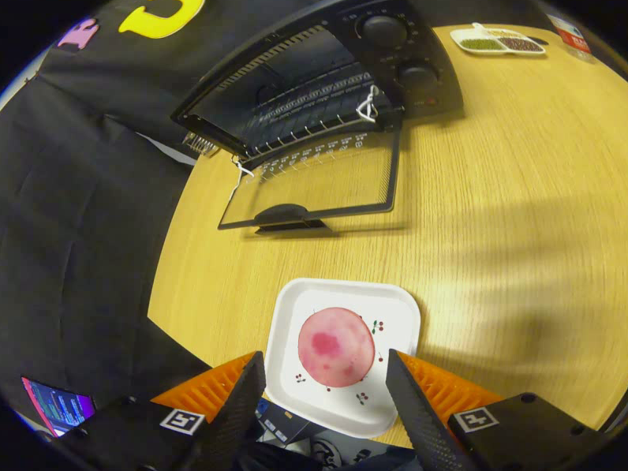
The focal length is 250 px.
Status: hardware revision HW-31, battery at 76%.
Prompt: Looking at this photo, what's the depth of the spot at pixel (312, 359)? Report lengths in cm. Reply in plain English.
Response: Close to 21.3 centimetres.

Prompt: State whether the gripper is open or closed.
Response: open

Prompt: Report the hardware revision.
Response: HW-31

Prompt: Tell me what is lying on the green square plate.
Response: The plate is white, not green; a round pink item is on it.

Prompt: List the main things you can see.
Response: toaster oven, table, white plate, pink round item, divided dish, gripper fingers

